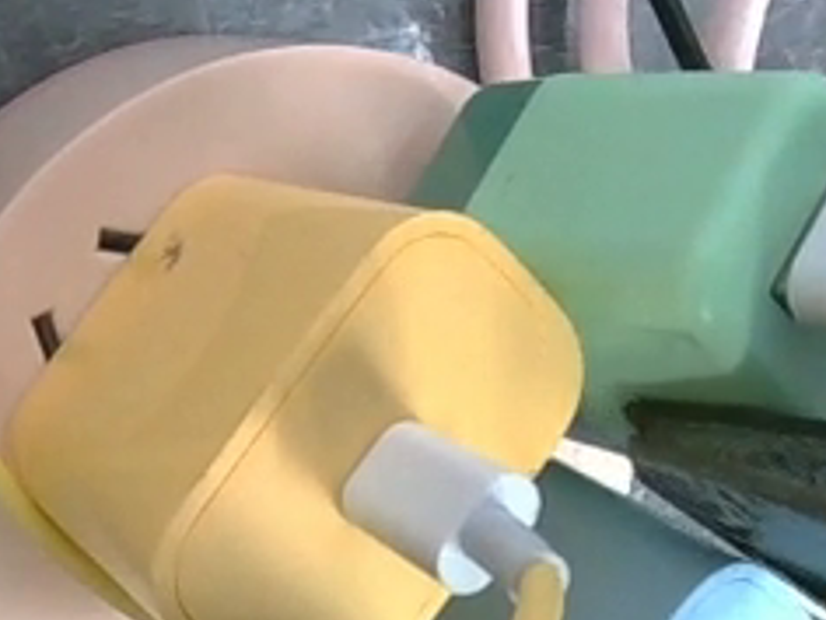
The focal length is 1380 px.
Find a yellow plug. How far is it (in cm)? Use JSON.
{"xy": [281, 324], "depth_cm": 11.3}
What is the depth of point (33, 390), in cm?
13.9
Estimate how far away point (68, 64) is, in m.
0.164
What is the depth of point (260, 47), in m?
0.146
